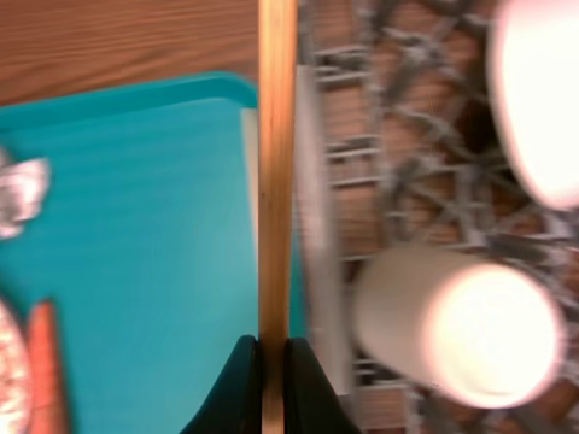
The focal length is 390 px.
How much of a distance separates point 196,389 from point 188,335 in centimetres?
4.1

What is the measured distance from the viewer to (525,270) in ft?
0.86

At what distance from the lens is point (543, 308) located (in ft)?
0.51

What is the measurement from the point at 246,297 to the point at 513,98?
20.6cm

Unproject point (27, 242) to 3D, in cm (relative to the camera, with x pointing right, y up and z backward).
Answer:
(-21.1, -2.1, -30.4)

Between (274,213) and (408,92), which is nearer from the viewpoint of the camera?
(274,213)

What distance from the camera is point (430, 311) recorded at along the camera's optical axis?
6.30 inches

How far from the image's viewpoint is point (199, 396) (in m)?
0.29

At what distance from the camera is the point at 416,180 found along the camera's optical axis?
273 millimetres

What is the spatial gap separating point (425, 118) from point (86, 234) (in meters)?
0.26

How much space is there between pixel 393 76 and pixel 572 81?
121 mm

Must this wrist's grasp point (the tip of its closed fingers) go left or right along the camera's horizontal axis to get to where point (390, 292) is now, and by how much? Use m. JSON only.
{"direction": "right", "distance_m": 0.054}

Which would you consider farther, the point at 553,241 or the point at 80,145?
the point at 80,145

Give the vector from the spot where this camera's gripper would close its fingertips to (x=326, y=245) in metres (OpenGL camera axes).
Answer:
(0.026, 0.018, -0.138)

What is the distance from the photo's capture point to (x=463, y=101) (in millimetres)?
268

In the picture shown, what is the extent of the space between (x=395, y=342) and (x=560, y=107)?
0.411 feet

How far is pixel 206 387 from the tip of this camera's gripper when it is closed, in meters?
0.23

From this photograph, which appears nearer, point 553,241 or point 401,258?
point 401,258

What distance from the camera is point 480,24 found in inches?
10.23

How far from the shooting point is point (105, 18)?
30.1cm

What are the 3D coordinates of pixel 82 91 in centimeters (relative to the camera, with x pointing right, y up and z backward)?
(-16.5, 10.1, -30.3)

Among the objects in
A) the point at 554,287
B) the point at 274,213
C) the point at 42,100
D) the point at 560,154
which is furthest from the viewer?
the point at 42,100

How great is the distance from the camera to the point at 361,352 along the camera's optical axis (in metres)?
0.27

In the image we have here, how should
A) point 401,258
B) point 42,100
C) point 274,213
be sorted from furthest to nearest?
point 42,100
point 401,258
point 274,213

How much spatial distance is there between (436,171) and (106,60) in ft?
0.86

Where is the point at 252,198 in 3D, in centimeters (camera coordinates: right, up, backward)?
(-2.8, 1.4, -28.9)

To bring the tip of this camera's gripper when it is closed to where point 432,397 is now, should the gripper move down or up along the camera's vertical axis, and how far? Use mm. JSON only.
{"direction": "down", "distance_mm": 91}
